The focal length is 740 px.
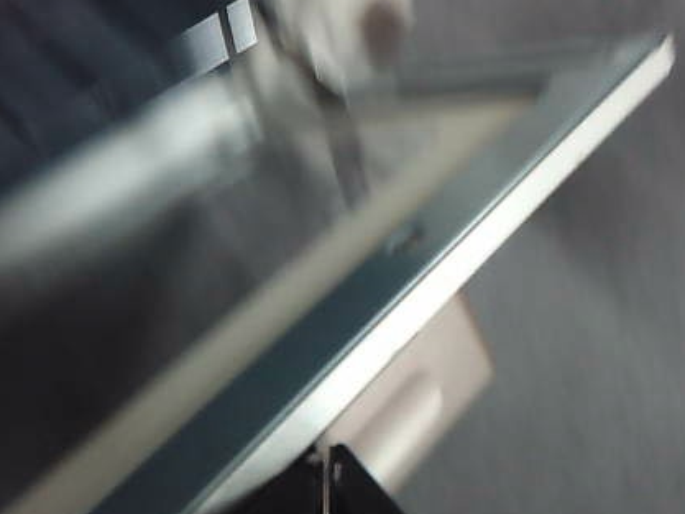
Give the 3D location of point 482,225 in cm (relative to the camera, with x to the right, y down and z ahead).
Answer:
(2.5, -0.5, 13.2)

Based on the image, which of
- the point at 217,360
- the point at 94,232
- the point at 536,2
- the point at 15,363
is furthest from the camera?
the point at 536,2

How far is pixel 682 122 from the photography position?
1.279 ft

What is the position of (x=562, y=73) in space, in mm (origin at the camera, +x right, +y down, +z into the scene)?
(50, -42, 173)

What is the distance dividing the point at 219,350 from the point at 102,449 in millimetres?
26

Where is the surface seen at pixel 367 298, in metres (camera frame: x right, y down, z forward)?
(0.004, 0.007, 0.125)

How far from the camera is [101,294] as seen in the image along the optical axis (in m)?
0.270

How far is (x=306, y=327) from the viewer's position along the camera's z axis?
4.95 inches

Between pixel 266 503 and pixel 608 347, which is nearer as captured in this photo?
pixel 266 503

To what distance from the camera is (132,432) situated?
12.0 cm

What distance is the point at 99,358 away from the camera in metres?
0.260

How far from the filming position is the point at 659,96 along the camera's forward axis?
0.395 meters

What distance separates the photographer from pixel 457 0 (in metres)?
0.393

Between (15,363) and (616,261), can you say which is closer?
(15,363)

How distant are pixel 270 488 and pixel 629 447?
0.782 feet

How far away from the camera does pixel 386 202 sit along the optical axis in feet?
0.514

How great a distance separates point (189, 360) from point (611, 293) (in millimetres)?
246

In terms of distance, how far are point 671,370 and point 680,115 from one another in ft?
0.472

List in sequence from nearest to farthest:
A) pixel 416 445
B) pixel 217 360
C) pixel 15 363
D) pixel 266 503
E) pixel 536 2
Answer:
pixel 266 503 → pixel 217 360 → pixel 416 445 → pixel 15 363 → pixel 536 2

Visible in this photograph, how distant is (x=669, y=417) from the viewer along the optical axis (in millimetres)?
310

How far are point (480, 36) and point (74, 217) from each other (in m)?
0.224

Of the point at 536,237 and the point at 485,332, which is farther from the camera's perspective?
the point at 536,237
